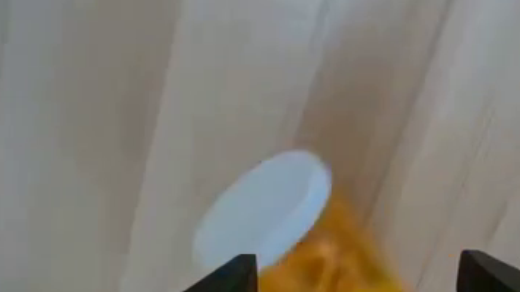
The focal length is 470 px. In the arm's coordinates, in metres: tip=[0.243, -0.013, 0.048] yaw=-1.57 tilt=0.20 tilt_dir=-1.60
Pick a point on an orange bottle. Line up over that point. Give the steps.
Orange bottle: pixel (329, 285)
Going straight down, the gripper lands at: (324, 211)
Offset right in the picture ≈ -0.001 m
Offset up in the picture ≈ -0.019 m
Picture right, in the arm's axes = (cos(yaw), sin(yaw)) = (cos(-1.57), sin(-1.57)) = (0.001, -1.000)
Picture up, in the arm's axes = (-sin(yaw), cos(yaw)) = (1.000, 0.001)
Move = offset right · picture right + offset up · picture up = -0.001 · (0.001, -1.000) + (-0.019) · (1.000, 0.001) = (-0.019, 0.001) m
Target = tip + move = (0.243, -0.013) + (-0.019, 0.001) = (0.224, -0.012) m
Distance to move = √((-0.019)² + 0.001²) = 0.019 m
Already lined up (within 0.02 m)? 0.019 < 0.02, so yes
